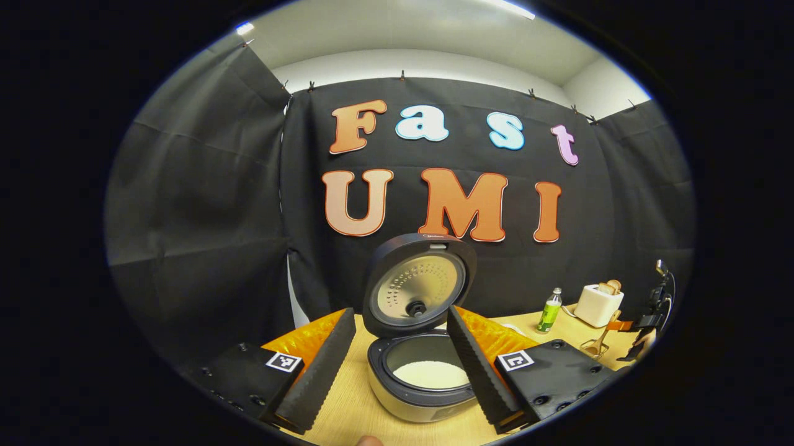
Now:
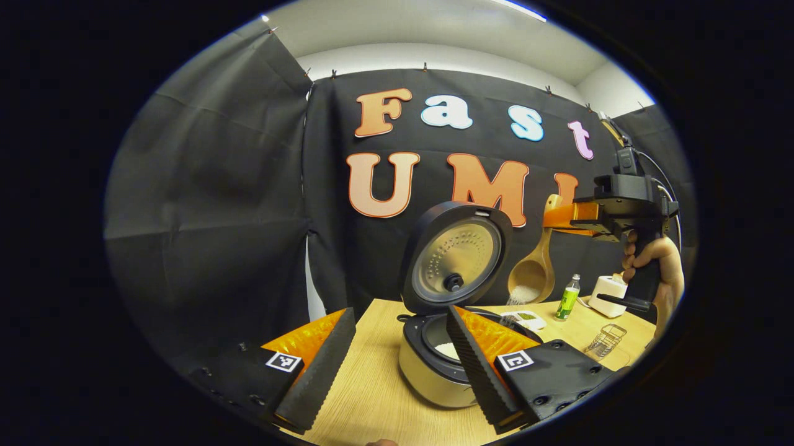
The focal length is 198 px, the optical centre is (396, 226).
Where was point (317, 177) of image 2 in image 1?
[295, 195]
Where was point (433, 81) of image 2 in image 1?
[410, 90]
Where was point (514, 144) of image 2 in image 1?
[492, 154]
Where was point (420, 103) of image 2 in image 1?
[395, 115]
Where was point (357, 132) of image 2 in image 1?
[332, 149]
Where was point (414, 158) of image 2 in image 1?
[388, 175]
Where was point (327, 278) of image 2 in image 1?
[309, 293]
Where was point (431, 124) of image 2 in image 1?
[406, 138]
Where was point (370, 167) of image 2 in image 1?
[344, 185]
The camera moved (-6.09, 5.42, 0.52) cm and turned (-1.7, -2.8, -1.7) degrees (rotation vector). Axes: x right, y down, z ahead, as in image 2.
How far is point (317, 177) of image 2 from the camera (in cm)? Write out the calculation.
Match in image 1: (295, 195)
Lens distortion: too large to triangulate
Depth ≈ 85.7 cm
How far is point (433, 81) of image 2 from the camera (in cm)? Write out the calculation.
Match in image 1: (410, 90)
Lens distortion: too large to triangulate
Depth ≈ 74.8 cm
